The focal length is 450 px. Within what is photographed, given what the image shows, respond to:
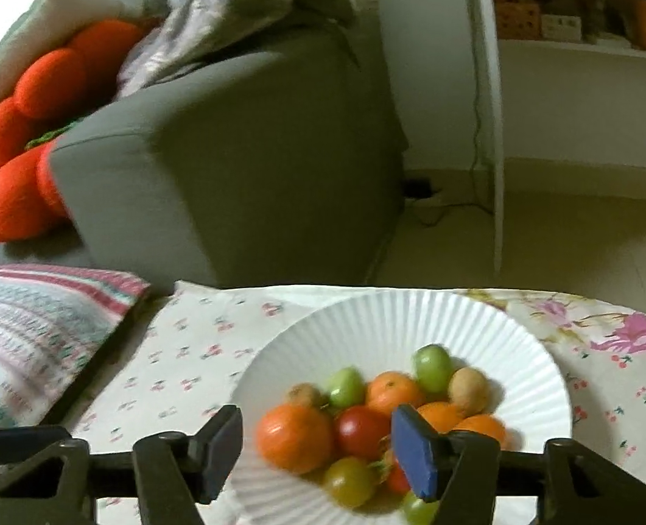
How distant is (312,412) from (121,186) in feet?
0.949

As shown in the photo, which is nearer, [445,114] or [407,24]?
[407,24]

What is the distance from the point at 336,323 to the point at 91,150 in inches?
11.10

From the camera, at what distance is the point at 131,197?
40.4 centimetres

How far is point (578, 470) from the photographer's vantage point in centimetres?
7.0

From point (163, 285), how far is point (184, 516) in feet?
1.411

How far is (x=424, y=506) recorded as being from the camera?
0.635ft

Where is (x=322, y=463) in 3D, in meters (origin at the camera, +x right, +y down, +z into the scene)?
(0.000, 0.114, 0.240)

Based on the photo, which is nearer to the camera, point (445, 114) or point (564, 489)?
point (564, 489)

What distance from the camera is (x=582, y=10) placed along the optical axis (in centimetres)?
77.8

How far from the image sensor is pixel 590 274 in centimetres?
84.6

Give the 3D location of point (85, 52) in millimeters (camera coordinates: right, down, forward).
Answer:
(-374, -346, 599)

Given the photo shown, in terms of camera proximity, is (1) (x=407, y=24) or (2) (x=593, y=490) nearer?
(2) (x=593, y=490)

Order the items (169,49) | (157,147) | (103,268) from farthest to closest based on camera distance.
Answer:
(169,49) > (103,268) > (157,147)

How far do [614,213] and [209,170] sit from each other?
1053mm

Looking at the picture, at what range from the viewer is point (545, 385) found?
0.800ft

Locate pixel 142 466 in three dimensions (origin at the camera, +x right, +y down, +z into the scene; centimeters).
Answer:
(-3.6, 3.9, 7.7)

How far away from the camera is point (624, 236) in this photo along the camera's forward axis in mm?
930

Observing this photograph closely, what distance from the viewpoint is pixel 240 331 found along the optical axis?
1.289 feet

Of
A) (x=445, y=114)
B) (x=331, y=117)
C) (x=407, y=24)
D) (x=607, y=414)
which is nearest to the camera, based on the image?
(x=607, y=414)

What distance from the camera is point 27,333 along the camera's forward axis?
0.365 metres

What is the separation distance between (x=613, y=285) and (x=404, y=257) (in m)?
0.468

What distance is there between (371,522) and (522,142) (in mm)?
1106
